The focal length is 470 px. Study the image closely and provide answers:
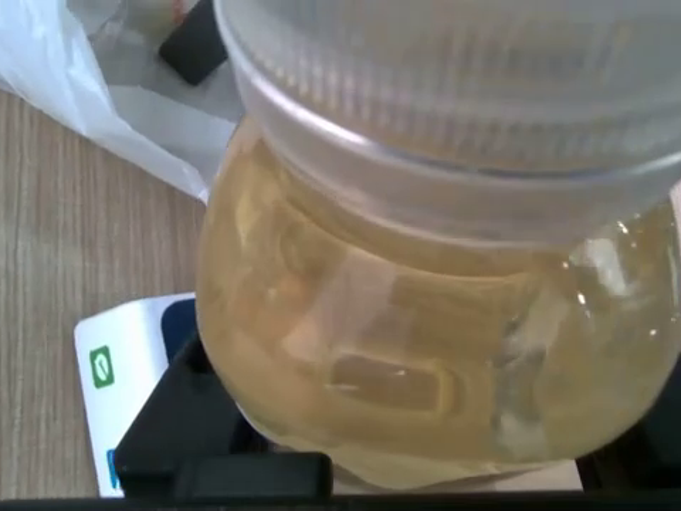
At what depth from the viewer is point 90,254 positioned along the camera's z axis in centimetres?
25.0

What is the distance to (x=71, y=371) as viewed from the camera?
0.226 metres

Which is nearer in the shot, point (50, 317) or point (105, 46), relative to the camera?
point (50, 317)

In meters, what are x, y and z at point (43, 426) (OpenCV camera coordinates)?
(-0.131, 0.076, 0.211)

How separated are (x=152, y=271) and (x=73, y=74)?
0.112 metres

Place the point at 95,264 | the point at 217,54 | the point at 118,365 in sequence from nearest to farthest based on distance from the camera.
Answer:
the point at 118,365, the point at 95,264, the point at 217,54

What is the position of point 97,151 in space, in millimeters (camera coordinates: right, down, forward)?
(-139, -60, 272)

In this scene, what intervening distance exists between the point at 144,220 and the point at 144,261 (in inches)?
1.02

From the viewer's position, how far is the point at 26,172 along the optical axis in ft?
0.788

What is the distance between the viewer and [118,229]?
0.876 feet

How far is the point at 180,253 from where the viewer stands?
0.292 m

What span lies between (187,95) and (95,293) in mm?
155

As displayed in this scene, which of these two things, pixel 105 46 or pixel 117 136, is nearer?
pixel 117 136

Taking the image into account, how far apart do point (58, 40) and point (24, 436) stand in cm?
17.0

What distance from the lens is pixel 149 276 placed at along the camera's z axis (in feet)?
0.893

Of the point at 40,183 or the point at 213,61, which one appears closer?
the point at 40,183

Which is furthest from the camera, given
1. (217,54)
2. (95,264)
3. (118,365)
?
(217,54)

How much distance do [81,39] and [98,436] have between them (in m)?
0.176

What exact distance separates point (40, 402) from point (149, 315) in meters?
0.065

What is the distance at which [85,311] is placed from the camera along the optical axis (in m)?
0.240

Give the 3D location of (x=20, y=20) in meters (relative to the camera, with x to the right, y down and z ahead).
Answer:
(-0.138, -0.101, 0.206)

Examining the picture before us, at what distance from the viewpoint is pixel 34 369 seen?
216 mm

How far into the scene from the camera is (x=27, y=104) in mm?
251
